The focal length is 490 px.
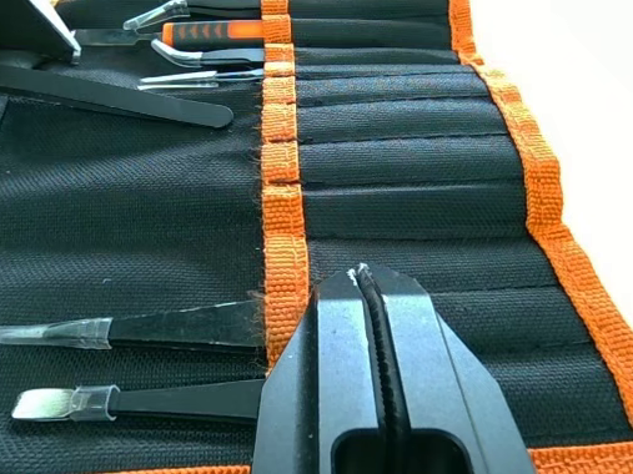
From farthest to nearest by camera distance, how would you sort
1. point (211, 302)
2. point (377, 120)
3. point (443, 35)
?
1. point (443, 35)
2. point (377, 120)
3. point (211, 302)

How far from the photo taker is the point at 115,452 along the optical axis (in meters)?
0.089

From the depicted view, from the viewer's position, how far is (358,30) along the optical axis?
17.3cm

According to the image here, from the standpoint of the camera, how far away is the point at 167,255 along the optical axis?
120 millimetres

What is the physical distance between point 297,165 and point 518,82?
8.3cm

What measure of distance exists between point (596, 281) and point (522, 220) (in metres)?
0.022

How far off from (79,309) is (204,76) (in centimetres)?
8.8

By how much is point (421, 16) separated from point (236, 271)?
12.4cm

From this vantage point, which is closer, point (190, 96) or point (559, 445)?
point (559, 445)

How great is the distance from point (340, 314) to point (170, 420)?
0.144ft

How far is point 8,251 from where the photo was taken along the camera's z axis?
0.122m

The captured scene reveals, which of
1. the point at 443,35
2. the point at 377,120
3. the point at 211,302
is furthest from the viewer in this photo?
the point at 443,35

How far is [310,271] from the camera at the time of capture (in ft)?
0.370

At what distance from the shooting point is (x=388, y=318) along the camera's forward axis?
0.073 meters

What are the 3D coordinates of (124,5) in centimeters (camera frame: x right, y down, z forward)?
(-7.3, -8.8, 18.4)

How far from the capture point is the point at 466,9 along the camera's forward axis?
0.181 m

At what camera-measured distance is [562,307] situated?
105 millimetres

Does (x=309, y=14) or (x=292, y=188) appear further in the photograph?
(x=309, y=14)

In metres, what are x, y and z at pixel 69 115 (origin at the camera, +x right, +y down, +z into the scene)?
(-0.078, -0.038, 0.152)

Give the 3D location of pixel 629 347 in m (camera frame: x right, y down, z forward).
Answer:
(0.064, 0.022, 0.098)

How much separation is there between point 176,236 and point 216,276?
0.016 metres

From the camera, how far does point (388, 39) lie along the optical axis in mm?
173

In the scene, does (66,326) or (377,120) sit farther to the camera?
(377,120)
